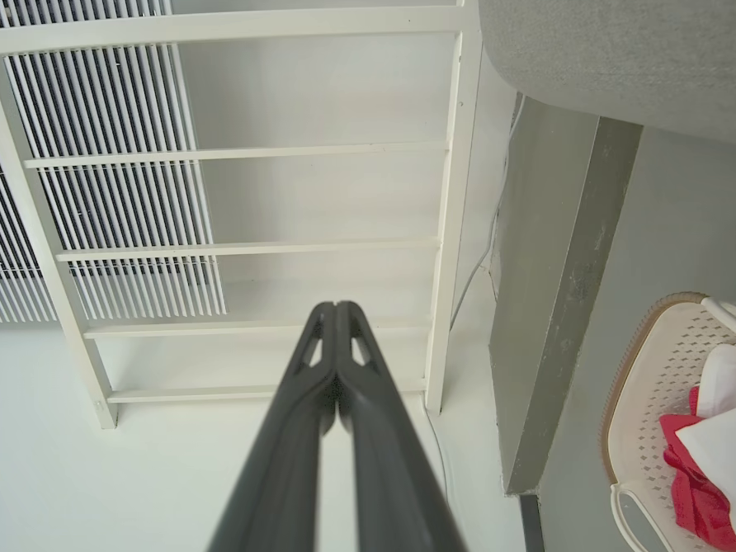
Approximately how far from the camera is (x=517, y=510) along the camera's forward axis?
102.5 centimetres

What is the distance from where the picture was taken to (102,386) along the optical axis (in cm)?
98.3

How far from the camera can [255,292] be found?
1135 mm

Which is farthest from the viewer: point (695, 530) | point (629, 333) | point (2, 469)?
point (2, 469)

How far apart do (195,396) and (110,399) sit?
0.234m

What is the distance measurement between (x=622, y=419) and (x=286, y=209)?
83.7cm

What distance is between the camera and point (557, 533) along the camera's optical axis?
945 mm

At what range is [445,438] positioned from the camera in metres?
1.058

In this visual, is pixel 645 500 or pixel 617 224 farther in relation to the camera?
pixel 617 224

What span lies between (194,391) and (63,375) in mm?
410

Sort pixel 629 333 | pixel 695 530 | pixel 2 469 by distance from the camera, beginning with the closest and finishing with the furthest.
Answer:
pixel 695 530
pixel 629 333
pixel 2 469

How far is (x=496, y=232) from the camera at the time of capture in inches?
41.90

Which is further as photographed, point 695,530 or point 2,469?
point 2,469

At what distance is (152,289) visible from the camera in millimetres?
958

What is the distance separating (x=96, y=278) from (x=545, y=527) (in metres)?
1.245

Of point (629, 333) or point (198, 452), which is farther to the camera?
point (198, 452)

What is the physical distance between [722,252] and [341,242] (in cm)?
59.1

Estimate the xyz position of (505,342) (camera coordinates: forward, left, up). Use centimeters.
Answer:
(102.7, -33.6, -16.4)

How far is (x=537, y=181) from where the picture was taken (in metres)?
0.845

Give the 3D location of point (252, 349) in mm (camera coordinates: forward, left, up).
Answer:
(1102, 321, -206)

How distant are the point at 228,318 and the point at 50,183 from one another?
529 millimetres

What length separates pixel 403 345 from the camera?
1118mm

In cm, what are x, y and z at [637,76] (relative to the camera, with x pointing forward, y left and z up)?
(23.5, -14.9, 11.0)
